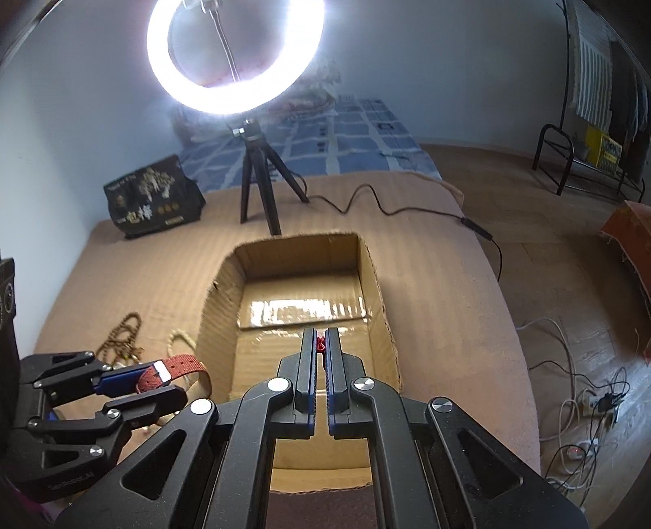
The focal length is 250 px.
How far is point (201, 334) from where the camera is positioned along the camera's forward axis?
224 millimetres

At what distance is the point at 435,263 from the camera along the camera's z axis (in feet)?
1.09

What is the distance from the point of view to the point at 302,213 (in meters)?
0.45

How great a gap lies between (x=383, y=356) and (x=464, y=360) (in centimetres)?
10.9

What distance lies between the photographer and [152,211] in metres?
0.45

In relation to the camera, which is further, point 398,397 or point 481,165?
point 481,165

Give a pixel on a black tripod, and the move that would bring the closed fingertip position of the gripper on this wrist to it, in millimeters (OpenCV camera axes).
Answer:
(265, 193), offset (-83, -151, 226)

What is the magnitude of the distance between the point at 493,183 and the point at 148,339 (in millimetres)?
1505

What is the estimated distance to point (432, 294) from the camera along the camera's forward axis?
0.975 ft

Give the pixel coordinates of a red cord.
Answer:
(320, 345)

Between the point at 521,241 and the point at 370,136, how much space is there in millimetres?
717

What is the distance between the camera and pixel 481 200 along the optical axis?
95.0 centimetres

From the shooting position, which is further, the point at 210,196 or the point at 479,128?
the point at 479,128

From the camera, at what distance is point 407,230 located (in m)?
0.38

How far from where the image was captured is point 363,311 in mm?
283

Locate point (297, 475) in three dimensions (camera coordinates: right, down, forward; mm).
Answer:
(-20, 179, 164)

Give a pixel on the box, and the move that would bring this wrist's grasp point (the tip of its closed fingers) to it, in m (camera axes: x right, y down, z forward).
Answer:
(375, 293), offset (0.053, -0.014, 0.113)

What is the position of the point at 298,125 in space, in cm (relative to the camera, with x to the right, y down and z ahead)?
(-9.2, -59.7, 90.3)

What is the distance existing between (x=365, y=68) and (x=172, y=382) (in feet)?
5.27
